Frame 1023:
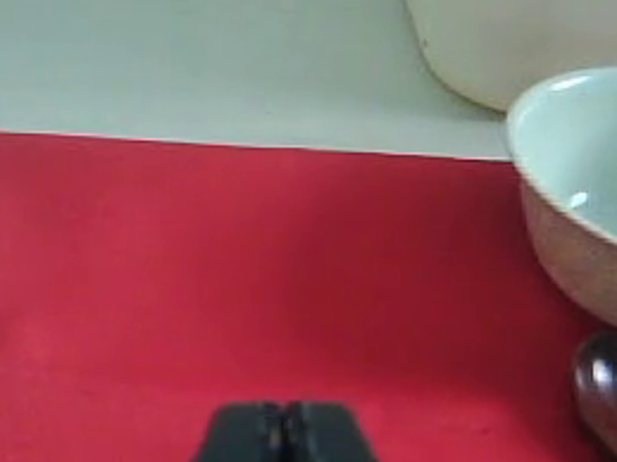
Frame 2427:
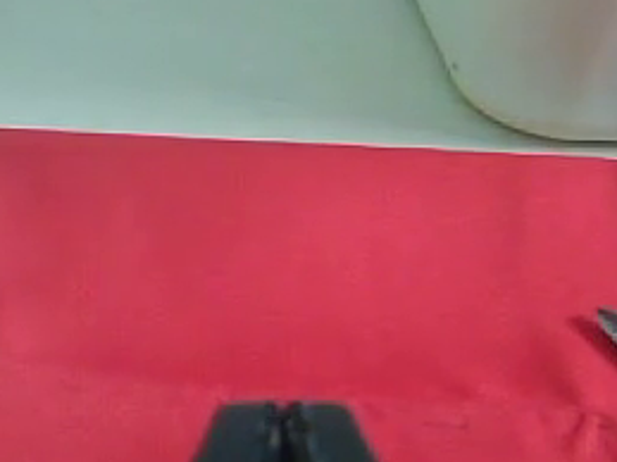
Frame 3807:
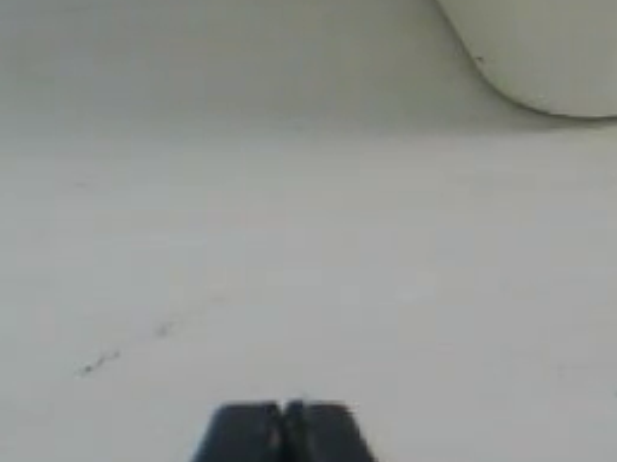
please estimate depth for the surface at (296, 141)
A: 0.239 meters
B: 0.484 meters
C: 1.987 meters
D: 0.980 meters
B: 0.484 meters

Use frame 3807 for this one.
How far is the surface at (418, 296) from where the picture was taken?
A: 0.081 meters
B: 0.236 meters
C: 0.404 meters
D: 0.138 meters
C: 0.404 meters

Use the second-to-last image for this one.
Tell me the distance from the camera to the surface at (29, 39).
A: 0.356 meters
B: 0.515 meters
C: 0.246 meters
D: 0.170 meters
B: 0.515 meters

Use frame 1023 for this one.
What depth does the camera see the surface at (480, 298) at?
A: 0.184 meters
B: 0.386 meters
B: 0.386 meters

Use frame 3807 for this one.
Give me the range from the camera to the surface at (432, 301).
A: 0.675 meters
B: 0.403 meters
B: 0.403 meters

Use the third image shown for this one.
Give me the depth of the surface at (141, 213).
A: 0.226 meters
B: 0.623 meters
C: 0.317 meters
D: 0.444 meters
D: 0.444 meters

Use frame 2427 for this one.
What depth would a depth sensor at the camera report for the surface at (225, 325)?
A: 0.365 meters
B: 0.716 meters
A: 0.365 meters

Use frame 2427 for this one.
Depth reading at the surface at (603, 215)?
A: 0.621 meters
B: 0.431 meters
B: 0.431 meters

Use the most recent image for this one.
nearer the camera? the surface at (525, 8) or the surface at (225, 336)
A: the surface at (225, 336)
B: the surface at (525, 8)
A: the surface at (225, 336)

